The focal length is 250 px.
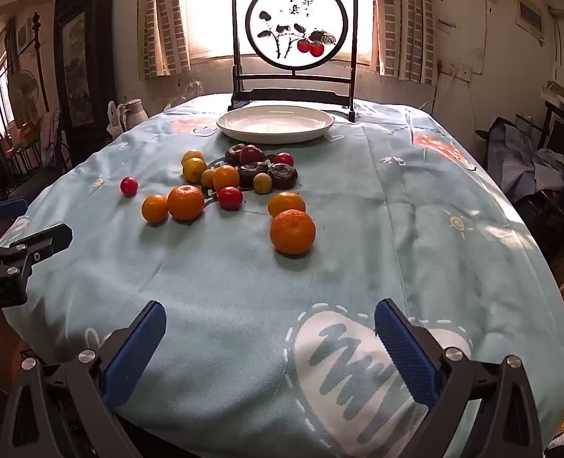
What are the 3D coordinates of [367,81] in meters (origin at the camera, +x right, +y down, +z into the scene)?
(0.456, -0.774, 1.097)

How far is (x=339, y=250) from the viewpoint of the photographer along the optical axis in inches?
9.77

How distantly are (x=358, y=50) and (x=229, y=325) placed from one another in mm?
1353

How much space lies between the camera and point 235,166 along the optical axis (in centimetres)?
40.5

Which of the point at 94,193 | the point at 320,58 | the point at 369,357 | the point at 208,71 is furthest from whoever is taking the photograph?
the point at 208,71

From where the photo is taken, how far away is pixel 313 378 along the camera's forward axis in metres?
0.143

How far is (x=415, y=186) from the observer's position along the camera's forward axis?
0.340 meters

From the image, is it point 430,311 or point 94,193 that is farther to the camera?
point 94,193

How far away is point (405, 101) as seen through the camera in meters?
1.109

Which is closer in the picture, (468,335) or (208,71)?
(468,335)

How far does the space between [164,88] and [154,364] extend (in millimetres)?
1648

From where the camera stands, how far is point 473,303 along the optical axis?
0.179 m

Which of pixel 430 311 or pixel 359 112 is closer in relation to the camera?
pixel 430 311

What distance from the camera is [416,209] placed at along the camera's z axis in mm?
297

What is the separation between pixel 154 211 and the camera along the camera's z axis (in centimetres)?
27.6

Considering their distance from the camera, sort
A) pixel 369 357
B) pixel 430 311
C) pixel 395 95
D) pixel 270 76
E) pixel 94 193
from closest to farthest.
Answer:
1. pixel 369 357
2. pixel 430 311
3. pixel 94 193
4. pixel 270 76
5. pixel 395 95

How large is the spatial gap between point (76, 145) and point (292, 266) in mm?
2115

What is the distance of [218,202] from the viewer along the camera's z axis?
31.7 centimetres

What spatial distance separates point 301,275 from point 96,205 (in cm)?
33.9

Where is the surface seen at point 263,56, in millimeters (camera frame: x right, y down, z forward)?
(-50, -517, 622)

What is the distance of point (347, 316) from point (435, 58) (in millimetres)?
1248

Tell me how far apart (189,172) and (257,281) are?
0.706ft

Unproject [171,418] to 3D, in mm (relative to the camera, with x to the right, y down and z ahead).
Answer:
(-72, 127, 119)
